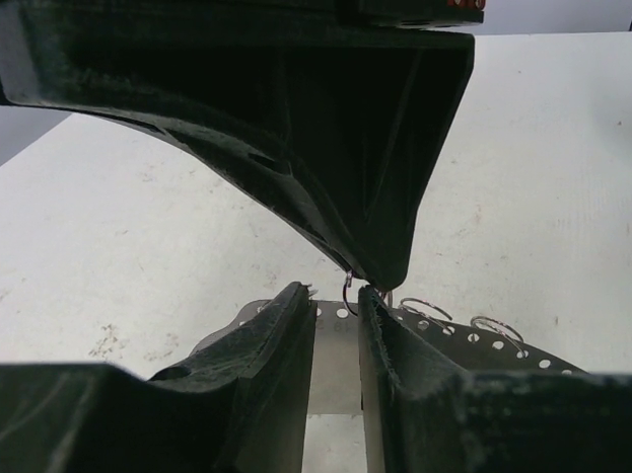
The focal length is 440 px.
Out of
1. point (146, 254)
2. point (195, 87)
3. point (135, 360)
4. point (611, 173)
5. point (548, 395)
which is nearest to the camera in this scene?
point (548, 395)

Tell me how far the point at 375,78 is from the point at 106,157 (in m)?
0.507

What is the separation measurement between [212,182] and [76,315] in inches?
6.69

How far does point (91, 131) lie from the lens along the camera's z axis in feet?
1.961

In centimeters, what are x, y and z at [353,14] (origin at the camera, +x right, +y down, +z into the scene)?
(0.7, -4.1, 8.0)

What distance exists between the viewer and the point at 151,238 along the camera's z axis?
40.5cm

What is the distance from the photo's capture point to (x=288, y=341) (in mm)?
95

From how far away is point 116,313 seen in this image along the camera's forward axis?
349 millimetres

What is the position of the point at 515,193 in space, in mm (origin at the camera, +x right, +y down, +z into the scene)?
(160, -34, 340)

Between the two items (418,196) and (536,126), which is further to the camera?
(536,126)

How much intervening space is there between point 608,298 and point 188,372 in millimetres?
274

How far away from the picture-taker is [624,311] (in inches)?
9.86

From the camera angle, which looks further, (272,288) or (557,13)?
(557,13)

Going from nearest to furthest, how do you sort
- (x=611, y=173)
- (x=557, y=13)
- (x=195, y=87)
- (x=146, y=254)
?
1. (x=195, y=87)
2. (x=611, y=173)
3. (x=146, y=254)
4. (x=557, y=13)

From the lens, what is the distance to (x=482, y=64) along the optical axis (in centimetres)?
49.8

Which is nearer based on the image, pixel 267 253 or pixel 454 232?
pixel 454 232

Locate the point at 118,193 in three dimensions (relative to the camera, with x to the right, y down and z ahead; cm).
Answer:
(-20.5, -4.4, 47.2)

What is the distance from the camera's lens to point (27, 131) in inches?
25.32

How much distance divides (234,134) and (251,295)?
26.6 cm

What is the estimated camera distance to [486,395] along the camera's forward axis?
31 millimetres

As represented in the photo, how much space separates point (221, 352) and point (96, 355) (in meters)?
0.280

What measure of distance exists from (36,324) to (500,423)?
408 mm

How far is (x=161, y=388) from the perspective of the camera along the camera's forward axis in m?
0.039
